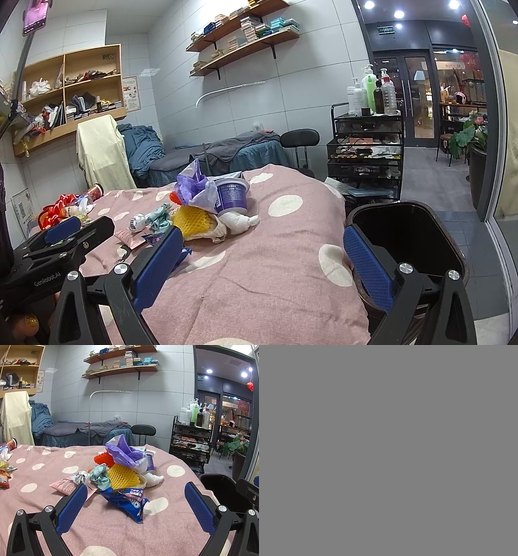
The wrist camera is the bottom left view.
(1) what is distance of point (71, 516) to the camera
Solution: Estimated at 7.5 cm.
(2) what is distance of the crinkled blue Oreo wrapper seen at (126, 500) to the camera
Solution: Estimated at 22.7 cm.
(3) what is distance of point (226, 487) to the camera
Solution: Estimated at 42.9 cm.
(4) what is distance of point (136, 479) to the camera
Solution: Estimated at 32.1 cm.
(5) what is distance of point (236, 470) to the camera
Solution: Estimated at 146.6 cm.
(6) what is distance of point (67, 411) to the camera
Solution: Estimated at 217.4 cm.
